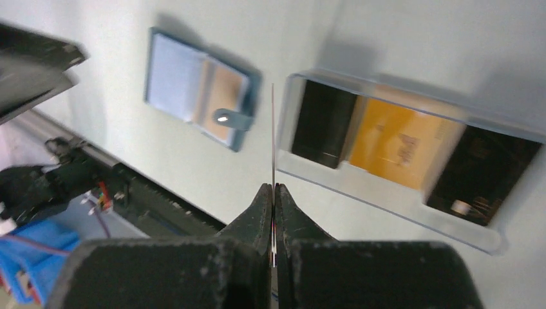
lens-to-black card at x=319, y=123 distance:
10.6 inches.
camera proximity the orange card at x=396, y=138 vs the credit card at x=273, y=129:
The orange card.
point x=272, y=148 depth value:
13.4 inches.
